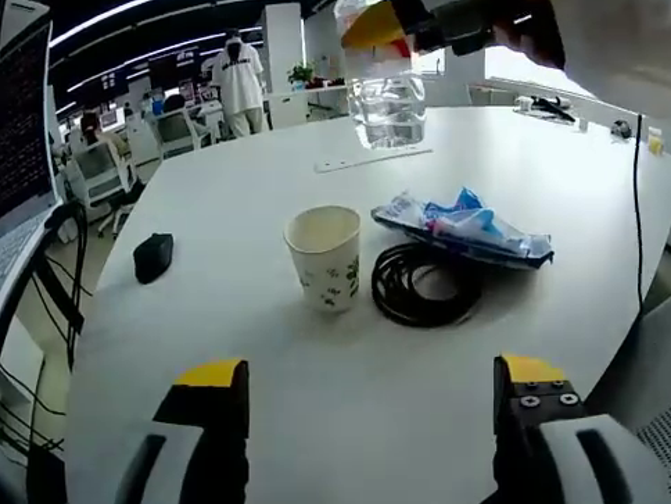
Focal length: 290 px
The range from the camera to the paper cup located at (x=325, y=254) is 8.8in.
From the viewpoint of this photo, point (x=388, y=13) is 5.3in away.
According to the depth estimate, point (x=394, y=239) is 14.3in from the camera.
